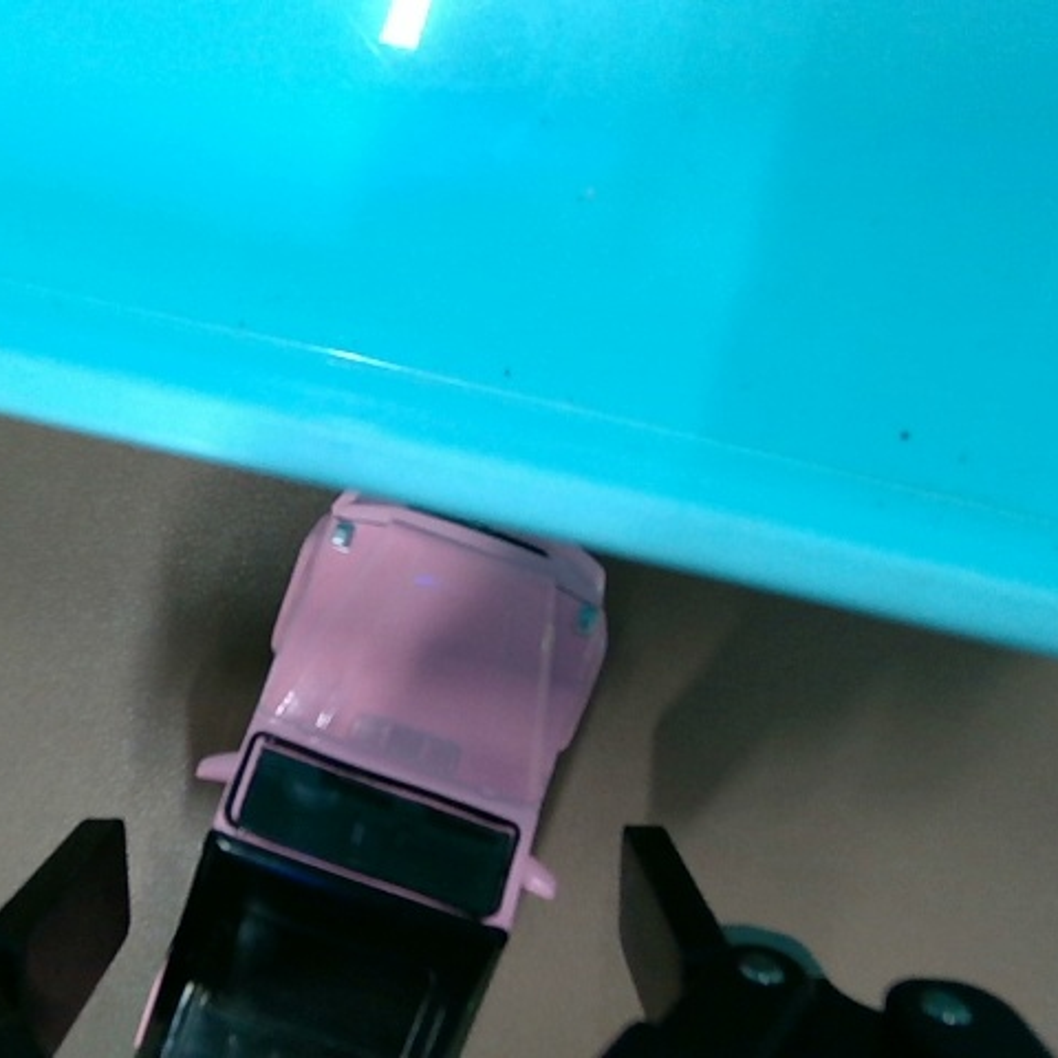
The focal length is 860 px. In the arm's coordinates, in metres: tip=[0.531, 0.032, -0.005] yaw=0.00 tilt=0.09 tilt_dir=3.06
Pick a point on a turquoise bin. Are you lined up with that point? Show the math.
Turquoise bin: pixel (748, 292)
Spot straight below the gripper: (380, 842)
Error right in the image ~ 0.065 m
Error up in the image ~ 0.101 m
Image right, in the arm's axes = (cos(yaw), sin(yaw)) = (cos(0.00), sin(0.00)) = (1.000, 0.000)
Image up, in the arm's axes = (-sin(yaw), cos(yaw)) = (0.000, 1.000)
Move = error right * image right + error up * image up = 0.065 * (1.000, 0.000) + 0.101 * (0.000, 1.000) = (0.065, 0.101) m
New position = tip + move = (0.531, 0.032) + (0.065, 0.101) = (0.596, 0.133) m
Distance to move = sqrt(0.065**2 + 0.101**2) = 0.120 m
Lined up (within 0.02 m)? 0.120 >= 0.02, so no
